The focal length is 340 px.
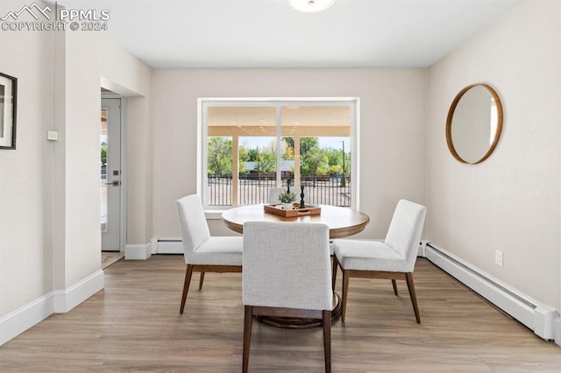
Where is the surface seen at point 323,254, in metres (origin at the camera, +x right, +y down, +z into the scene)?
(0.22, 0.35, 1.74)

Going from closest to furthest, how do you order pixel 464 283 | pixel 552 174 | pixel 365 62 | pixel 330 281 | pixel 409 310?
pixel 330 281
pixel 552 174
pixel 409 310
pixel 464 283
pixel 365 62

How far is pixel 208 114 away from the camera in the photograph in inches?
176

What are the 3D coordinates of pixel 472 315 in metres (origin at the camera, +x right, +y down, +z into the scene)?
(1.47, 0.99, 2.57)

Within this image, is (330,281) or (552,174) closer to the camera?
(330,281)

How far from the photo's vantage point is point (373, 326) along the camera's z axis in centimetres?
240

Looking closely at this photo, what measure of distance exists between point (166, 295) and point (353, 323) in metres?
1.63

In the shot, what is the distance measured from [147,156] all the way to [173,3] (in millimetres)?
2030

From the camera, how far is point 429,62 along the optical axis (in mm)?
3945

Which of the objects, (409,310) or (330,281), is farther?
(409,310)

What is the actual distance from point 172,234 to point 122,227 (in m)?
0.64

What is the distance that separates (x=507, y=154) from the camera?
2666 millimetres

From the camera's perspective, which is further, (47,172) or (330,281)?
(47,172)

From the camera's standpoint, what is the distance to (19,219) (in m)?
2.27

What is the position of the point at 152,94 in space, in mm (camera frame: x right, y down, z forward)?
(-1608, -1166, 4242)

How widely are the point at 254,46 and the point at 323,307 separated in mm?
2685

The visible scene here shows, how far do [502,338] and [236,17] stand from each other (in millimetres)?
3074

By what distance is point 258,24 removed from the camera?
2.89 metres

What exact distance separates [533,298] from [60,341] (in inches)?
127

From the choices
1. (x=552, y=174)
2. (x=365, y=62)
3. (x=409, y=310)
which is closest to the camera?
(x=552, y=174)

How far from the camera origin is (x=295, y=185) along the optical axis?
446 cm

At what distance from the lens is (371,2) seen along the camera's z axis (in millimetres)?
2518

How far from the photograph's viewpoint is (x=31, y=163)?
2371 mm
